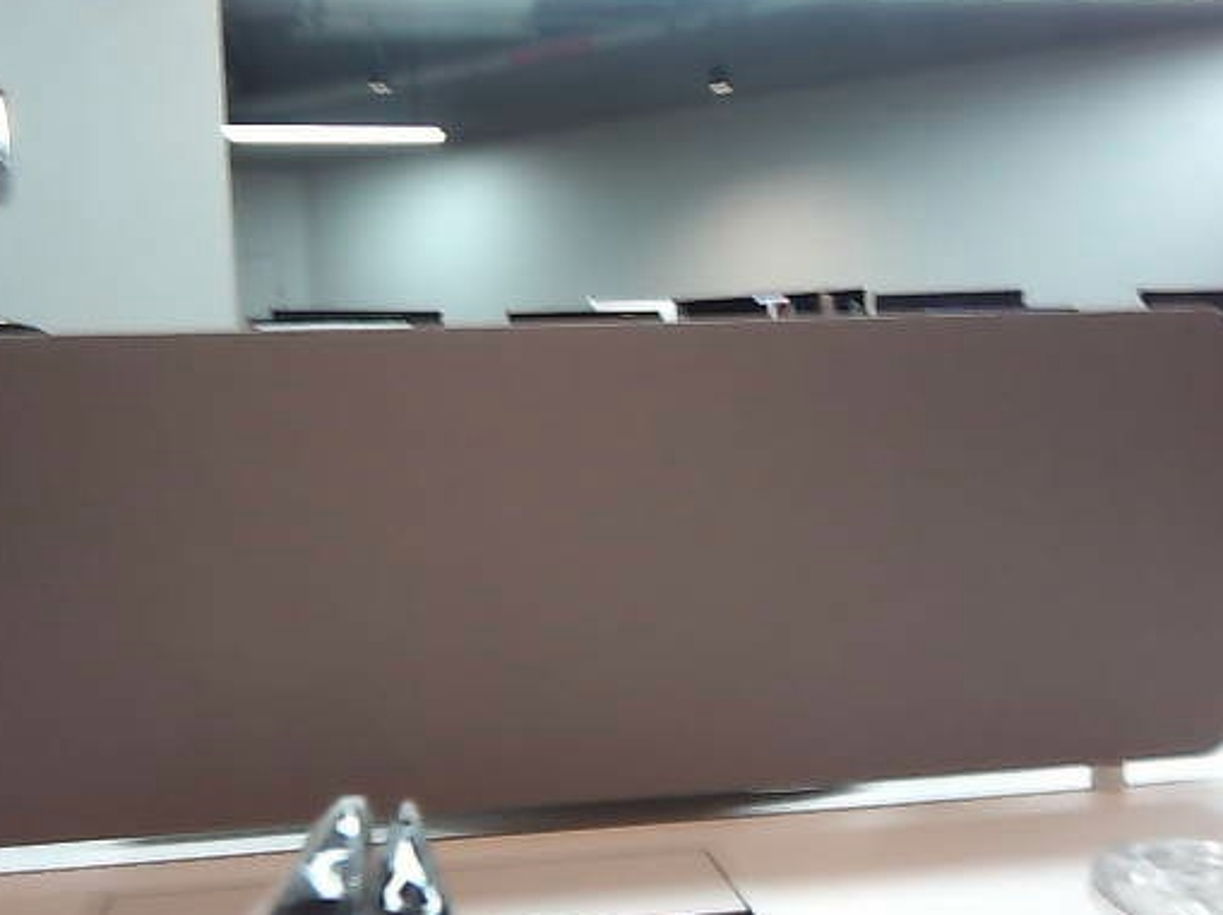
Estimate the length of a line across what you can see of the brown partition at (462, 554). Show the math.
Physical span ≈ 32.1 cm
Edge pixels: (458, 333), (468, 813)
Span in pixels = √((468 − 458)² + (813 − 333)²) = 480 px
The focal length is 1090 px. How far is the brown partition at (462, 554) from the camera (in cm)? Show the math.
Distance from the camera = focal length × physical span / span in pixels = 1090 × 32.1 / 480 = 72.9 cm
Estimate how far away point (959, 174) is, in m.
3.900
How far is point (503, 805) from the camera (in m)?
0.734
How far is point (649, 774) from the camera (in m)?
0.742
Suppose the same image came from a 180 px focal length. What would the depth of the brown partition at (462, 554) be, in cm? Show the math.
Distance from the camera = focal length × physical span / span in pixels = 180 × 32.1 / 480 = 12.0 cm
